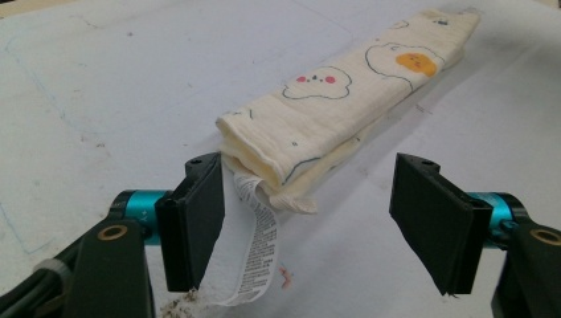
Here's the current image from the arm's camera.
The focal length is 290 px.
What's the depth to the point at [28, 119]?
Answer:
20.5 centimeters
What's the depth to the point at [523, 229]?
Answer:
6.6 centimeters
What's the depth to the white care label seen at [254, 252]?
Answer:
16.1 centimeters
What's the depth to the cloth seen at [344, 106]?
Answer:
19.6 centimeters
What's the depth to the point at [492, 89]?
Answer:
28.2 centimeters
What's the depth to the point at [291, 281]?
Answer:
15.4 centimeters
